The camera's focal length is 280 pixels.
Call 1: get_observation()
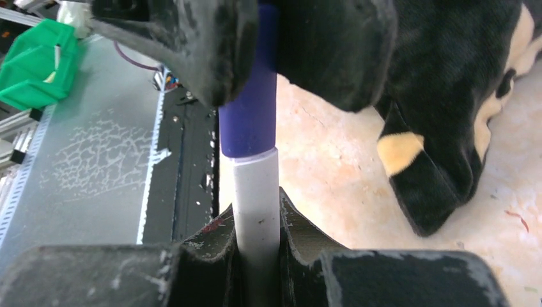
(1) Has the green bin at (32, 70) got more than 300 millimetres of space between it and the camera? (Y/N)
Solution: Y.
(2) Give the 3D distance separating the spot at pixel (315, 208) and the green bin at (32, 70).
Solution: 834 millimetres.
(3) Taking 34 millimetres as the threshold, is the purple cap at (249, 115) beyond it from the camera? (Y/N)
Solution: Y.
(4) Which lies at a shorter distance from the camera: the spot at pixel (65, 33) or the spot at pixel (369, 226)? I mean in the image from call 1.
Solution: The spot at pixel (369, 226).
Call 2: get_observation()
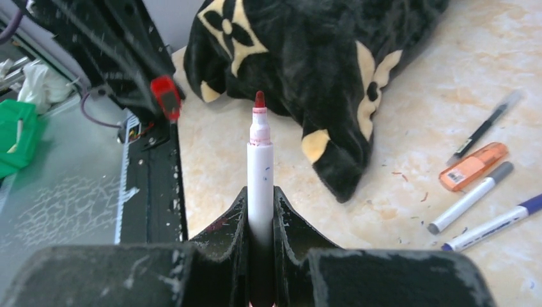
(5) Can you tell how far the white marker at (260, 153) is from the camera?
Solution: 94 millimetres.
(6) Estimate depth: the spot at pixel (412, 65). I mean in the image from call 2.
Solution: 456 millimetres.
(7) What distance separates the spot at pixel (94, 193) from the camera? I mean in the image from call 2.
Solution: 556 millimetres.
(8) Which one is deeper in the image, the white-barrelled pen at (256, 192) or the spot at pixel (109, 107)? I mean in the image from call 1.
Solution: The spot at pixel (109, 107).
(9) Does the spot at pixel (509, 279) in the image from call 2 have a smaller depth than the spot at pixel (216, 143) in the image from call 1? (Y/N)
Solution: Y.
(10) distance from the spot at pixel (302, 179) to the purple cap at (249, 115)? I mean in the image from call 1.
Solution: 284 millimetres.
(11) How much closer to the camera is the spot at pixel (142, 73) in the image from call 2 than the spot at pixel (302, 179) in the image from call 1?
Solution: 152 millimetres.
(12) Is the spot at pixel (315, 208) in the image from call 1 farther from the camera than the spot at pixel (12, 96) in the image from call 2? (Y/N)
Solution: N.
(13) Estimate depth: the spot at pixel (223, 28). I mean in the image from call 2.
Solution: 421 millimetres.
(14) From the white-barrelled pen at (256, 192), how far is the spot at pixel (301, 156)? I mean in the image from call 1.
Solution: 287 millimetres.
